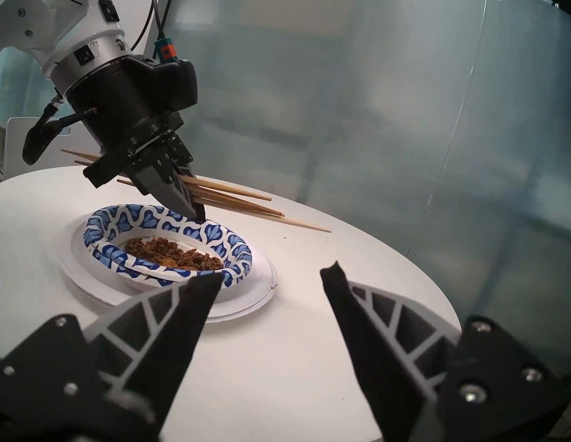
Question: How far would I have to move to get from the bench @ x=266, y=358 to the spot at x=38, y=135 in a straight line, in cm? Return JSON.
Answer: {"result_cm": 27.2}

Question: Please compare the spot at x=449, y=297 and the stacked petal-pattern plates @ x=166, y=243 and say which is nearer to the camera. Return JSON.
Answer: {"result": "stacked petal-pattern plates @ x=166, y=243"}

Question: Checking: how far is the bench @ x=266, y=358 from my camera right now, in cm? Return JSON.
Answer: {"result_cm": 24.7}

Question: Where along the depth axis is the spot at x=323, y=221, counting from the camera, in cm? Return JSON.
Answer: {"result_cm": 82.5}

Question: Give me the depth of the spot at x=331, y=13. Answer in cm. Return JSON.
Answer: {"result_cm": 89.9}

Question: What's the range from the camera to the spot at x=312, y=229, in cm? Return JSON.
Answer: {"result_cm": 70.0}

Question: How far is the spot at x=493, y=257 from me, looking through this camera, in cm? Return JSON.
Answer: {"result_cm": 85.7}

